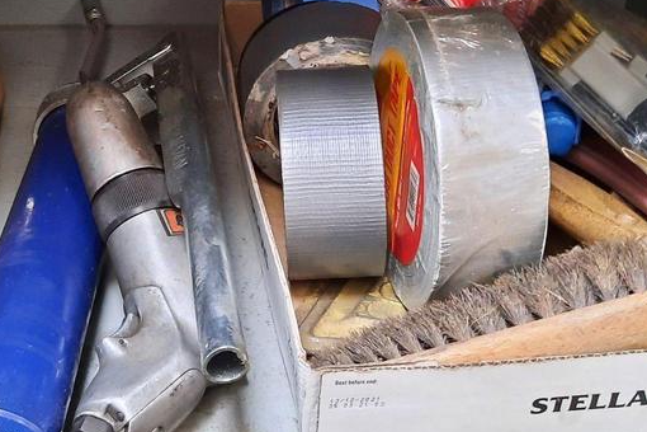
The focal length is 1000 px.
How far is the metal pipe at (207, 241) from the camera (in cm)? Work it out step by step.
Edges: (169, 60), (231, 384)
Actual span ≈ 18.3 cm
Span in the image = √((231 - 169)² + (384 - 60)²) = 330 px
Depth = focal length × actual span / span in the image = 1000 × 18.3 / 330 = 55.5 cm
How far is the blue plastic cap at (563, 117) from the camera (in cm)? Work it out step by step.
Edges: (547, 86), (558, 158)
Actual span ≈ 4.6 cm
Span in the image = √((558 - 547)² + (158 - 86)²) = 73 px
Depth = focal length × actual span / span in the image = 1000 × 4.6 / 73 = 63.0 cm
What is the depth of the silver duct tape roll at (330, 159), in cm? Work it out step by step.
Edges: (324, 68), (339, 279)
Actual span ≈ 11.4 cm
Span in the image = √((339 - 324)² + (279 - 68)²) = 212 px
Depth = focal length × actual span / span in the image = 1000 × 11.4 / 212 = 53.8 cm
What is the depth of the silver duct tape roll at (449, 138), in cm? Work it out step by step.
Edges: (407, 5), (428, 302)
Actual span ≈ 15.1 cm
Span in the image = √((428 - 407)² + (302 - 5)²) = 298 px
Depth = focal length × actual span / span in the image = 1000 × 15.1 / 298 = 50.7 cm
